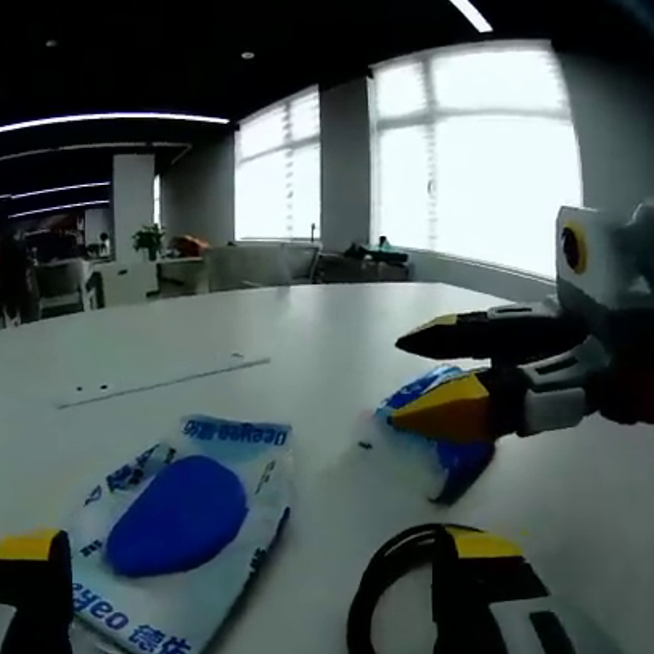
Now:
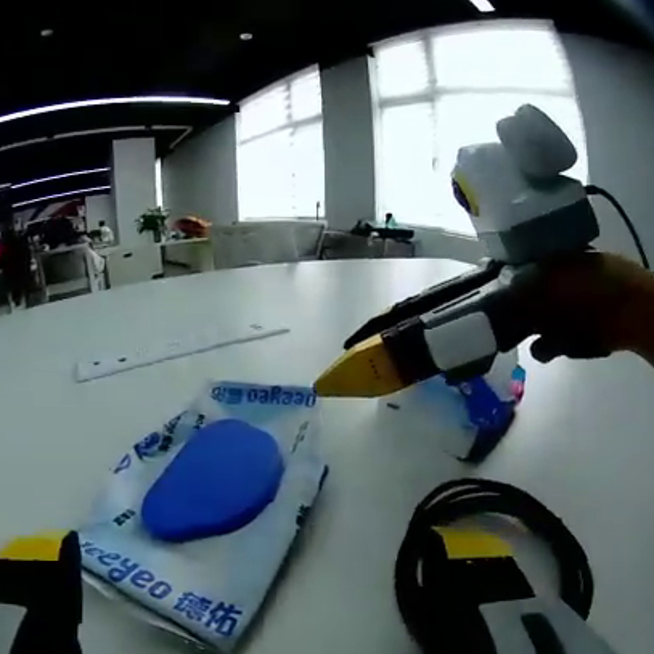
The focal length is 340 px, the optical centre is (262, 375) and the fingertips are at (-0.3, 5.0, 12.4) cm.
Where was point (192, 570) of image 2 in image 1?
[148, 604]
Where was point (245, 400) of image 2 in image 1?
[216, 436]
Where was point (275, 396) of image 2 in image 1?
[246, 433]
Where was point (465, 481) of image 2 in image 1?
[430, 526]
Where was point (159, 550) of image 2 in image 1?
[119, 584]
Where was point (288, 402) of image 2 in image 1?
[258, 440]
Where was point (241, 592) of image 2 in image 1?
[194, 628]
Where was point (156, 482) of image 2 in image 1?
[124, 516]
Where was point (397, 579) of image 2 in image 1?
[350, 623]
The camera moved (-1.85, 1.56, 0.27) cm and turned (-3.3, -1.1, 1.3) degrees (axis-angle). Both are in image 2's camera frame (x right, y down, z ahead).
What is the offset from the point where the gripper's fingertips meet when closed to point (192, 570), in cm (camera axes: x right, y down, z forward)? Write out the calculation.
Same point in image 1: (148, 604)
Lens distortion: too large to triangulate
Depth ≈ 14.2 cm
Right of the camera ≈ -3.4 cm
Down from the camera ≈ 9.3 cm
Offset = (right, down, depth) − fingertips = (-3.4, 9.3, 14.2) − (-0.3, 5.0, 12.4) = (-3.1, 4.3, 1.8) cm
Would closing now pinch that exact spot? no
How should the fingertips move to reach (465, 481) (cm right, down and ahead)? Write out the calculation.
Same point in image 1: (430, 526)
Lens distortion: too large to triangulate
Depth ≈ 18.0 cm
Right of the camera ≈ 12.8 cm
Down from the camera ≈ 6.7 cm
Offset = (right, down, depth) − fingertips = (12.8, 6.7, 18.0) − (-0.3, 5.0, 12.4) = (13.1, 1.7, 5.6) cm
Would closing now pinch that exact spot? no
